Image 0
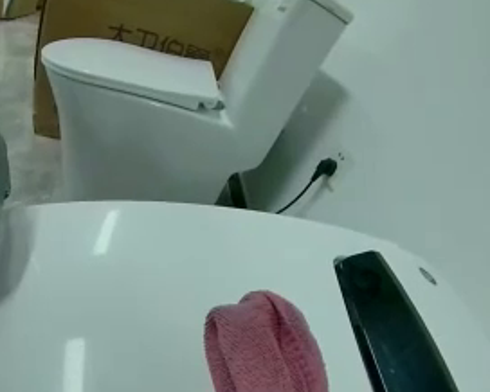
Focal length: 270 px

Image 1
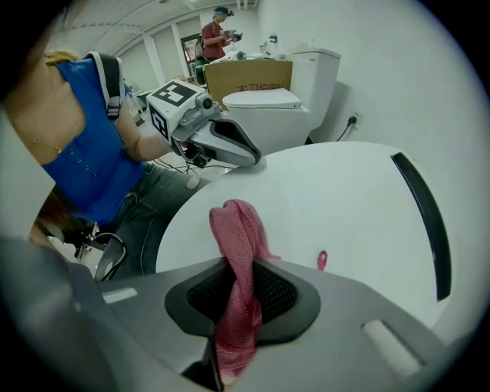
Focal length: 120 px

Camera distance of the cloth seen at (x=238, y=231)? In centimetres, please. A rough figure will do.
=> About 11 cm.
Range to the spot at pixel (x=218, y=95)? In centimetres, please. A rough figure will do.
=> Its depth is about 76 cm.
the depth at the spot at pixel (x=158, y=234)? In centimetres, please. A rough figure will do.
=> Around 28 cm.
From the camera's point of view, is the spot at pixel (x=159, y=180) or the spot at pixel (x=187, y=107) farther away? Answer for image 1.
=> I'd go with the spot at pixel (x=159, y=180).
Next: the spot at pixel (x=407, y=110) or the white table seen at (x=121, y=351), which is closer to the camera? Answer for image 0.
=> The white table seen at (x=121, y=351) is closer.
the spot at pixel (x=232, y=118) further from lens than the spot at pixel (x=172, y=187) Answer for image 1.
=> No.
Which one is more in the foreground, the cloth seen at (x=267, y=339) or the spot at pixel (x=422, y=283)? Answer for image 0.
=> The cloth seen at (x=267, y=339) is closer to the camera.
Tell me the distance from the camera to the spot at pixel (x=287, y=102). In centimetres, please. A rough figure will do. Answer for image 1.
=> It's roughly 48 cm from the lens.
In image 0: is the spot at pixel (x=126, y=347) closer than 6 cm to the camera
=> No.
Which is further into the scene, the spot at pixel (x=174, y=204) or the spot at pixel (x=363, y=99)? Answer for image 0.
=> It's the spot at pixel (x=363, y=99).
